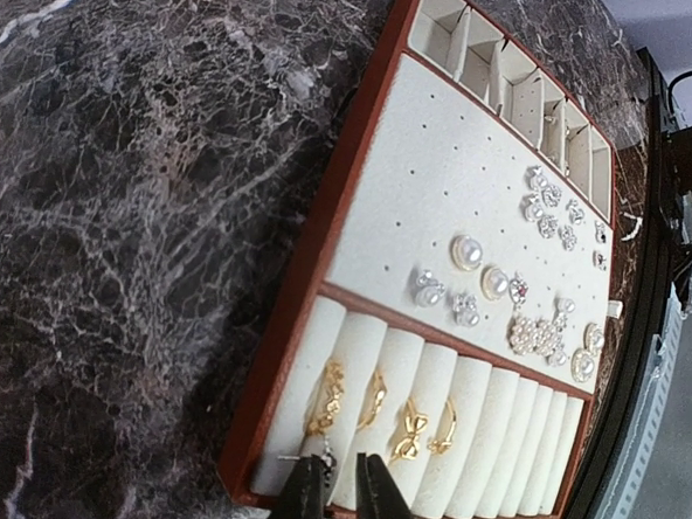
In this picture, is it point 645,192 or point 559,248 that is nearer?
point 559,248

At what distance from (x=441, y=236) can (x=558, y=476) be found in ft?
0.42

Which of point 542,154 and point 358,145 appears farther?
point 542,154

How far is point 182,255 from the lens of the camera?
0.11m

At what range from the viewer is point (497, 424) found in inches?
5.00

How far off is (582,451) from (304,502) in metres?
0.20

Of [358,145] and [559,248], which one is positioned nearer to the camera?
[358,145]

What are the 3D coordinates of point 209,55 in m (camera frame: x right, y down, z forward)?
(-0.046, -0.070, 0.119)

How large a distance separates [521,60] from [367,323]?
6.21 inches

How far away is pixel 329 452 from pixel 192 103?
112 mm

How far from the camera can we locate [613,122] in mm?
264

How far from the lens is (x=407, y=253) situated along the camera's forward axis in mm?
117

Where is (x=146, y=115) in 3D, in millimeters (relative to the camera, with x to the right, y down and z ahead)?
(-61, -45, 108)

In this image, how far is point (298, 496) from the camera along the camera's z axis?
7.0 centimetres

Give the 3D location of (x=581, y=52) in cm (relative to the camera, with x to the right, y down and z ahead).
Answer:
(19.5, -16.9, 26.0)

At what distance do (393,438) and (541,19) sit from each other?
29.3 centimetres

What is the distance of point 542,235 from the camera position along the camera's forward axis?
0.15 meters

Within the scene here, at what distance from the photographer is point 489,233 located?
13.6cm

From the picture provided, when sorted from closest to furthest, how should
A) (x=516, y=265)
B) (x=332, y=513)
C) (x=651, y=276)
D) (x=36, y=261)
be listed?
(x=332, y=513), (x=36, y=261), (x=516, y=265), (x=651, y=276)

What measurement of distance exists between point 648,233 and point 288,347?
0.32 metres

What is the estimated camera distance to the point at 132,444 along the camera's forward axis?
9.4cm

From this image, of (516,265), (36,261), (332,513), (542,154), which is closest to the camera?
(332,513)

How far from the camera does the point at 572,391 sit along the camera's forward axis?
0.15 m
